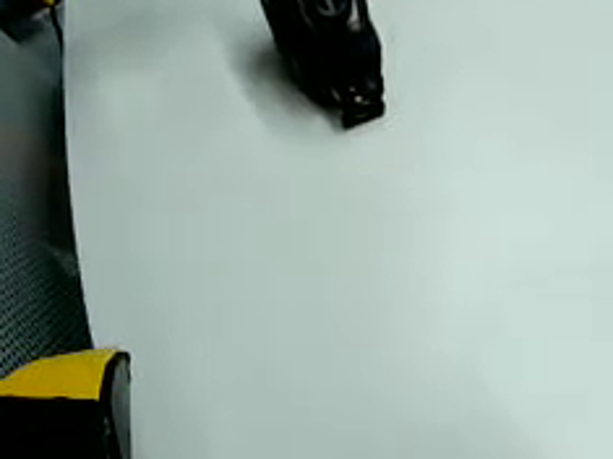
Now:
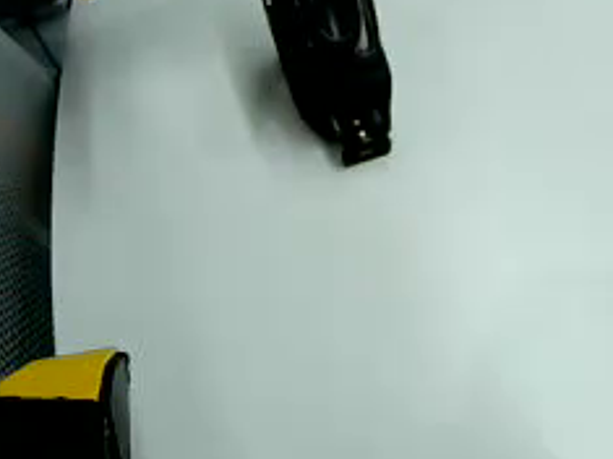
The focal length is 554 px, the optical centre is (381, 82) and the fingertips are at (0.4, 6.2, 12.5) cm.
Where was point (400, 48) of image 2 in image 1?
[384, 23]
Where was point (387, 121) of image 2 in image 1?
[380, 86]
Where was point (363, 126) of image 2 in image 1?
[359, 92]
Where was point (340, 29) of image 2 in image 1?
[334, 4]
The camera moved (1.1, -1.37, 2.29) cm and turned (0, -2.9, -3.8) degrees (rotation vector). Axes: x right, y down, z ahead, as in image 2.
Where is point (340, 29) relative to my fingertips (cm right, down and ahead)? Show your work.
Match in image 1: (334, 4)
Lens distortion: small
Without the rotation = (334, 4) rotated by (0, 2.9, 3.8) degrees = (367, 2)
Disparity in x = 367 - 340 = 27 px
Pixels from centre = 367 - 381 = -14 px
Depth = (focal length × move right - pixels from centre × move ahead) / disparity = (554 × 1.1 - (-14) × 2.29) / 27 = (609.4 - (-32.06)) / 27 = 641.46 / 27 = 23.8 cm
Right of the camera = (x - centre x) × depth / focal length = (340 - 381) × 23.8 / 554 = -1.8 cm
Down from the camera = (y - centre y) × depth / focal length = (29 - 82) × 23.8 / 554 = -2.3 cm
Offset = (right, down, depth) - fingertips = (-1.8, -2.3, 23.8) - (0.4, 6.2, 12.5) = (-2.2, -8.5, 11.3) cm
Would closing now pinch that exact spot? no
